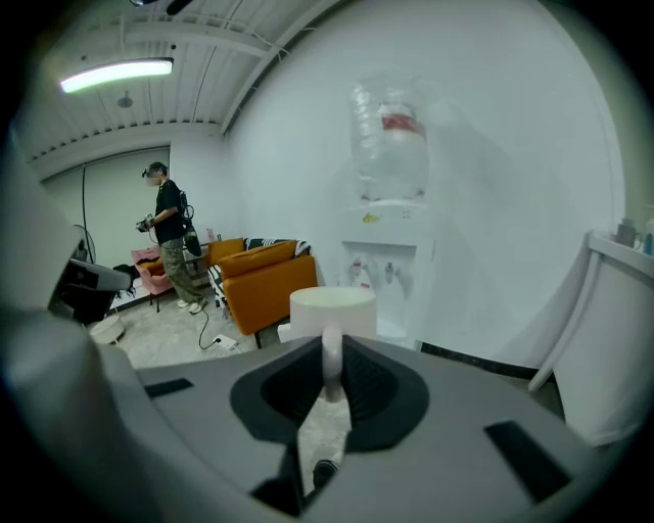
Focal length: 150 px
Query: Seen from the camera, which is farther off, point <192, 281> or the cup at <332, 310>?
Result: Point <192, 281> is more distant.
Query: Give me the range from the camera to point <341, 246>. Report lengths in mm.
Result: Roughly 533 millimeters.
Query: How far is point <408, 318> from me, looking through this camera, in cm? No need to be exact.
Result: 43 centimeters.
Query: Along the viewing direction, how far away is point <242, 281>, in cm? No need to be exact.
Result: About 84 centimeters.
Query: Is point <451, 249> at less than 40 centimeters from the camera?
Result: no
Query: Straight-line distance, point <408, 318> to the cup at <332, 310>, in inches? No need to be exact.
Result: About 17 inches, straight-line.
